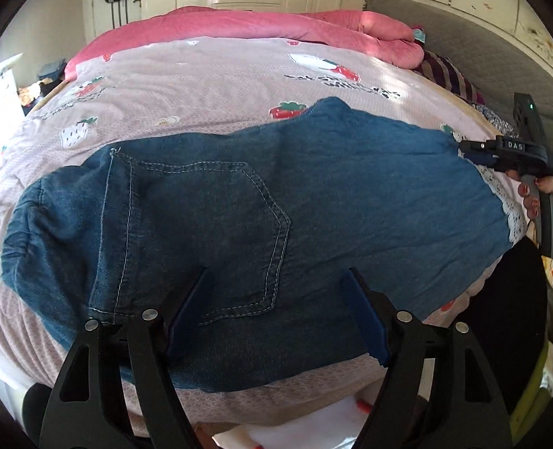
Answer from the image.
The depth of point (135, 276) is 3.6 inches.
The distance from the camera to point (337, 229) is 5.3 inches.
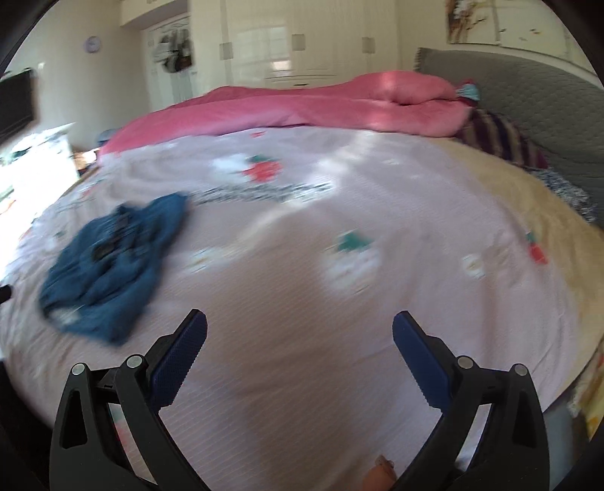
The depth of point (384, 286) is 7.1 inches.
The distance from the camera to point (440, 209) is 10.4 inches.
